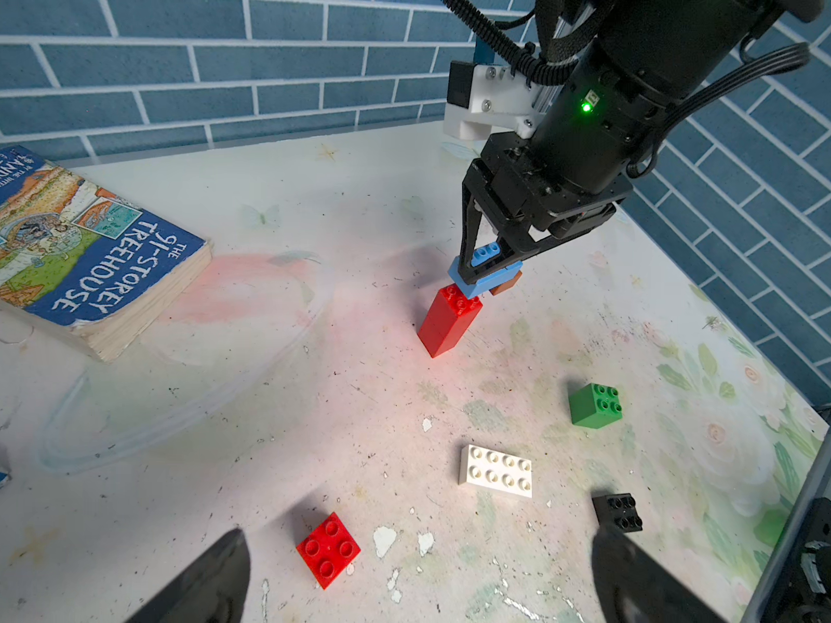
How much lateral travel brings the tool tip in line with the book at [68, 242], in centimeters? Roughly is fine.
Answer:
left by 29 centimeters
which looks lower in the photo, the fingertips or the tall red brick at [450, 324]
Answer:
the fingertips
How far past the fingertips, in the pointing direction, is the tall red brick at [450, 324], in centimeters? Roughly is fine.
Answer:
23 centimeters
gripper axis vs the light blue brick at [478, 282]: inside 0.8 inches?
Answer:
no
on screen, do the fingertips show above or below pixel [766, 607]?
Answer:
above
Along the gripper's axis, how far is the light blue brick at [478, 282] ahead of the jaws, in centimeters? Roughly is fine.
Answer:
20 centimeters
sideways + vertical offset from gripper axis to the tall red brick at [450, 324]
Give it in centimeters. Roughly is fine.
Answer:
right by 3 centimeters, down by 5 centimeters
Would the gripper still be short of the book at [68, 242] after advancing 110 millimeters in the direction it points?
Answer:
yes
